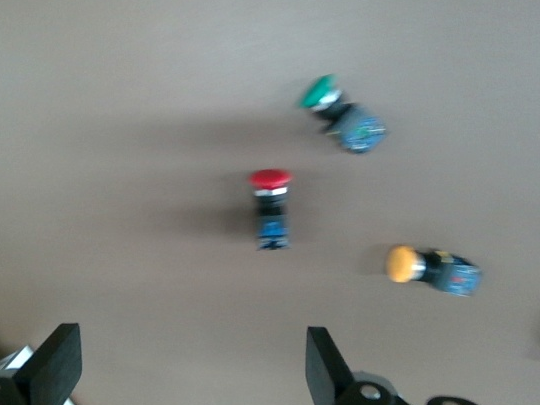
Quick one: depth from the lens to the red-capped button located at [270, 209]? Roughly 38.9 centimeters
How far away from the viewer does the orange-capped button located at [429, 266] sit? Roughly 39.6 centimeters
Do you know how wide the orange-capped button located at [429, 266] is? Roughly 3.8 centimeters
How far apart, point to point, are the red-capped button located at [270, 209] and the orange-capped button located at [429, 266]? Roughly 17.5 centimeters
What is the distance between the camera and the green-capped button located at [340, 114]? Roughly 36.3 centimeters
